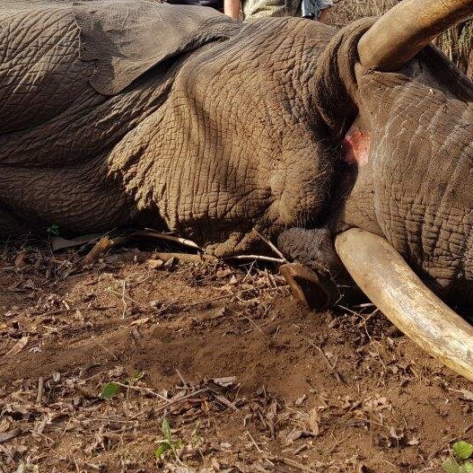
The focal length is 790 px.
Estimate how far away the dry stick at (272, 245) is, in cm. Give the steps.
Edges: (254, 228), (286, 263)
Physical size ≈ 17.8 cm
Apparent size = √((286 - 254)² + (263 - 228)²) = 47 px
Distance = focal length × physical size / apparent size = 790 × 17.8 / 47 = 299.2 cm
